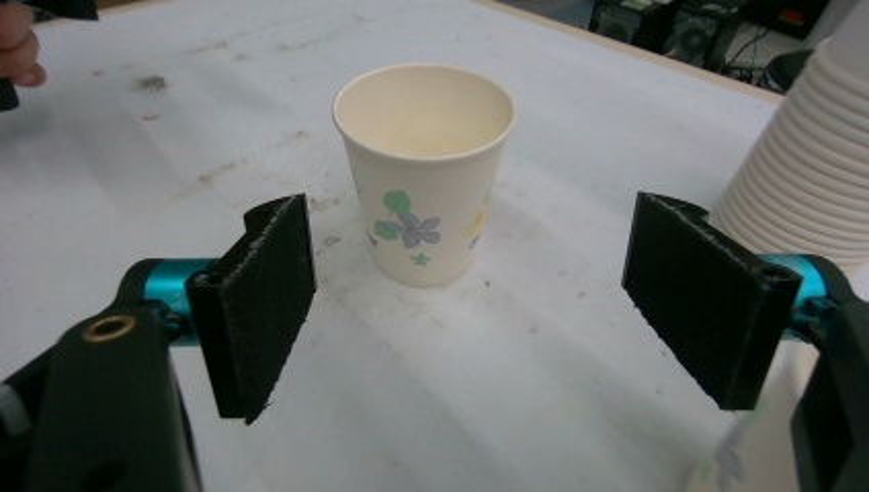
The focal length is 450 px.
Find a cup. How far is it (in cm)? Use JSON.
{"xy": [423, 117], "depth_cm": 20.2}
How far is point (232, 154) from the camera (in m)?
0.282
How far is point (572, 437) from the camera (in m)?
0.165
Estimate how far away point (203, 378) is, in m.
0.177
